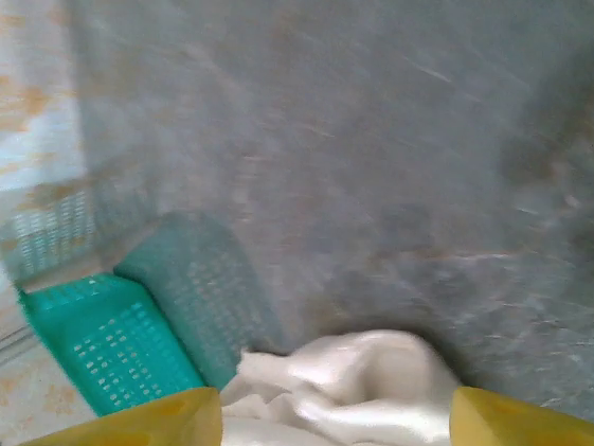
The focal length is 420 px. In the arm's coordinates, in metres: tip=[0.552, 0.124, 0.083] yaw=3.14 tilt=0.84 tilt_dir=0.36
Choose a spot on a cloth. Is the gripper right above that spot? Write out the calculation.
Cloth: at (336, 424)
Spot straight below the gripper: (465, 291)
Error right in the image ≈ -0.028 m
Error up in the image ≈ -0.088 m
Image right, in the arm's axes = (cos(yaw), sin(yaw)) = (cos(3.14), sin(3.14)) = (-1.000, 0.002)
Image up, in the arm's axes = (-sin(yaw), cos(yaw)) = (-0.002, -1.000)
Move = error right * image right + error up * image up = -0.028 * (-1.000, 0.002) + (-0.088) * (-0.002, -1.000) = (0.028, 0.088) m
Goal = tip + move = (0.552, 0.124) + (0.028, 0.088) = (0.580, 0.212) m
Distance to move = sqrt(0.028^2 + 0.088^2) = 0.092 m
Lined up (within 0.02 m)? 0.092 >= 0.02, so no
